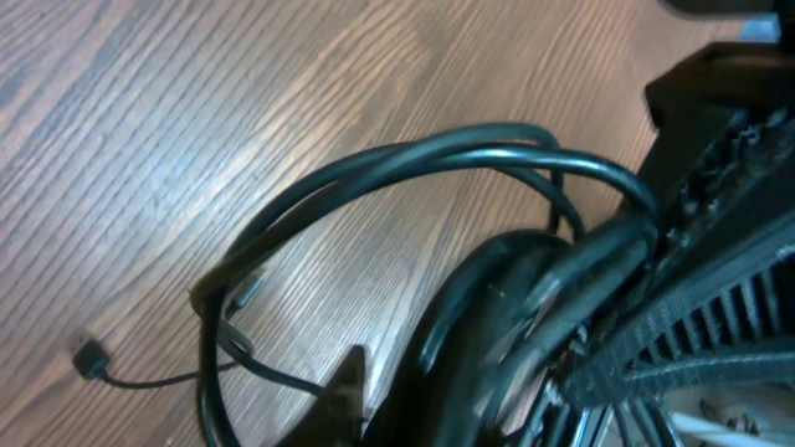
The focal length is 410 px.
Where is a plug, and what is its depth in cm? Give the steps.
Location: (90, 354)
Endpoints: (72, 341), (104, 373)
Span in the image = sqrt((104 - 72)**2 + (373 - 341)**2) = 45 px
Real span ~ 2.6 cm
Distance = focal length * real span / span in the image = 410 * 2.6 / 45 = 23.7 cm
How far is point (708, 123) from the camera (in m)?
0.10
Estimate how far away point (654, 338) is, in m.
0.09
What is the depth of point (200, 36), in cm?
28.2
